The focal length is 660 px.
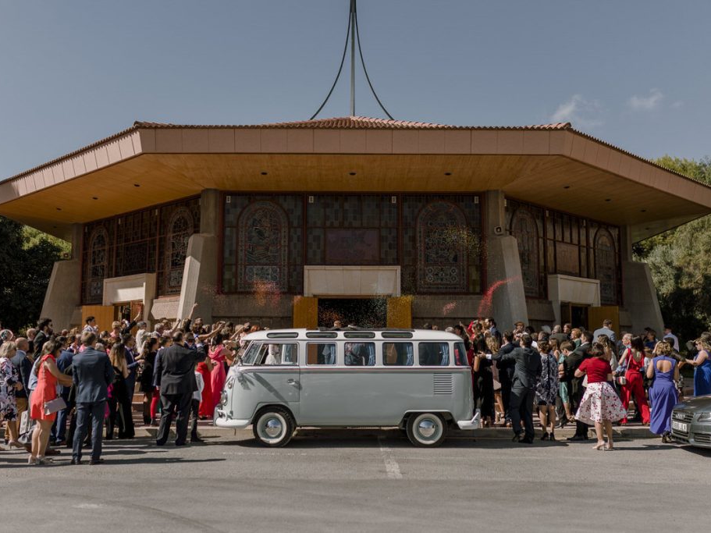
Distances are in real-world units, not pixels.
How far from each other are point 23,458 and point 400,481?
18.8ft

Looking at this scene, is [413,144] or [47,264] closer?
[413,144]

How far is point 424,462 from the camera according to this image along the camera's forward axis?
9.38m

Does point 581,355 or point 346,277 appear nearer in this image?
point 581,355

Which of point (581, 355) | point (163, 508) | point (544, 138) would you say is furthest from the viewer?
point (544, 138)

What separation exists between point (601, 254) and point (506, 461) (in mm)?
21179

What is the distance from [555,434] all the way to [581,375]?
5.84 feet

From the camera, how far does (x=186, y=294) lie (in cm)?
2232

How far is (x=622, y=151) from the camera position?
21.3 metres

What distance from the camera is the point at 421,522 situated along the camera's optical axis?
598 centimetres

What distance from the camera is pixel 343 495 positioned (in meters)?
7.13

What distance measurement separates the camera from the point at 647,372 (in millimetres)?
11873

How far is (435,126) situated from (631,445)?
36.3ft

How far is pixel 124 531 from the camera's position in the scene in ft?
18.2

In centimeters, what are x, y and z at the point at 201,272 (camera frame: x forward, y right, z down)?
(2235, -519, 21)

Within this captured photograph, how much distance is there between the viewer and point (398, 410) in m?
10.7

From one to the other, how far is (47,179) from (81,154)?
241cm

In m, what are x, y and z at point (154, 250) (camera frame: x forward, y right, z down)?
(25.50, -7.75, -0.63)

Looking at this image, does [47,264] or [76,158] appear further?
[47,264]

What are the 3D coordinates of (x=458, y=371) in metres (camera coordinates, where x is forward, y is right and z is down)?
(10.75, 1.67, 1.70)

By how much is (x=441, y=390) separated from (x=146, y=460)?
15.2 feet

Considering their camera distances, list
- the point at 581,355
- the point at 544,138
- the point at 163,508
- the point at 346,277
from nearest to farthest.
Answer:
1. the point at 163,508
2. the point at 581,355
3. the point at 544,138
4. the point at 346,277

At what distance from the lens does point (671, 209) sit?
88.4 ft
